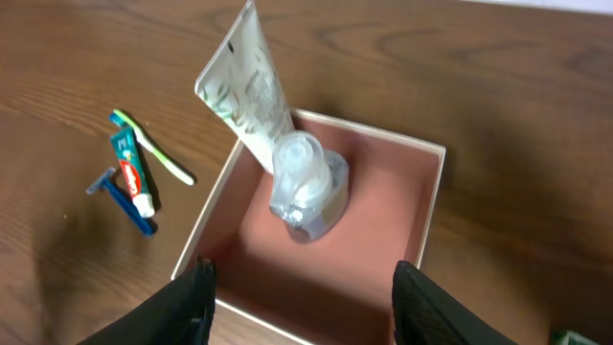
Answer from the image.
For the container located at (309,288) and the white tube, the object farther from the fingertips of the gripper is the container.
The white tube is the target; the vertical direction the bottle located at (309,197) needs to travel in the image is up.
